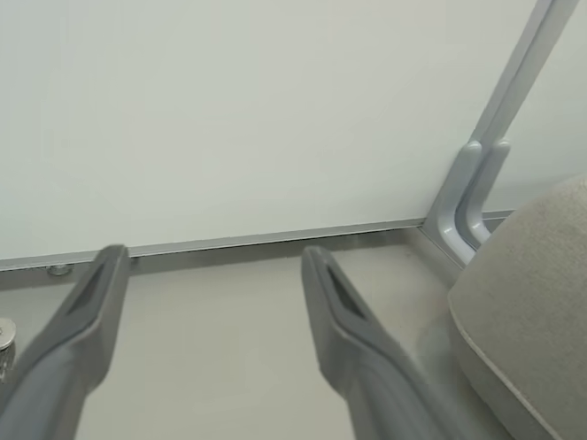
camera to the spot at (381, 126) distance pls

About 26.4 in from the camera.

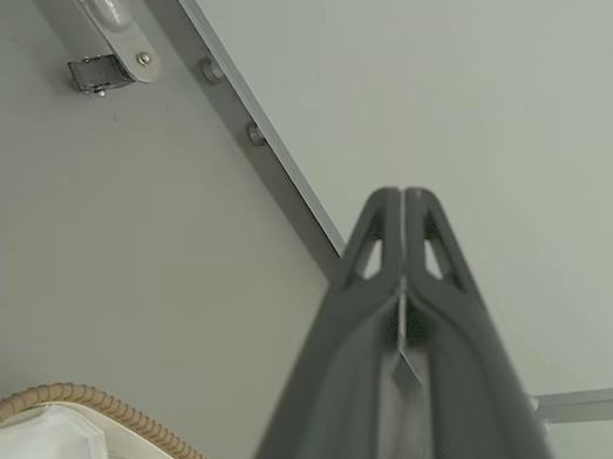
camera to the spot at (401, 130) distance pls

About 26.4 in from the camera.

